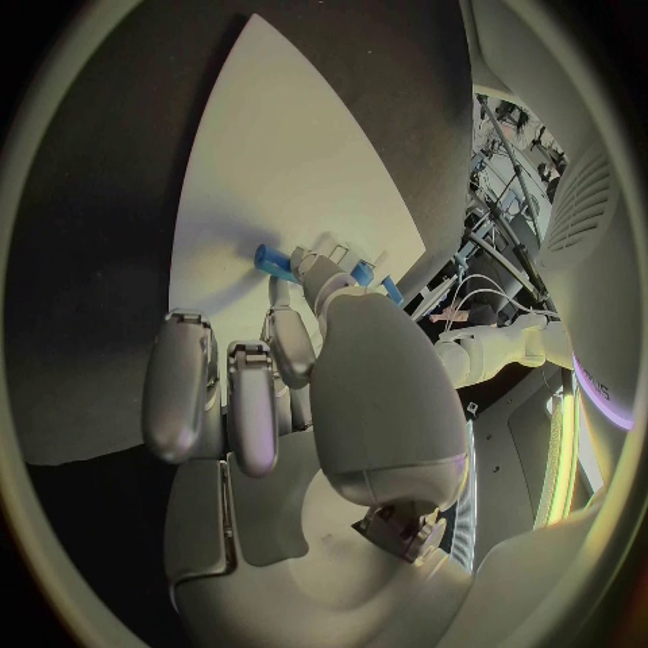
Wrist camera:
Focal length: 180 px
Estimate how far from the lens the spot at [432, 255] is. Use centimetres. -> 40.5 centimetres
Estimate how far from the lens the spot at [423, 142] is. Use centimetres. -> 12.1 centimetres
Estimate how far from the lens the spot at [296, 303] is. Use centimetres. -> 19.8 centimetres
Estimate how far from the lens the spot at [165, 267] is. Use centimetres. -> 8.7 centimetres
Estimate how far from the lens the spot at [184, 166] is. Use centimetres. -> 5.9 centimetres
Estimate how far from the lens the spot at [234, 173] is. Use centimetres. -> 7.5 centimetres
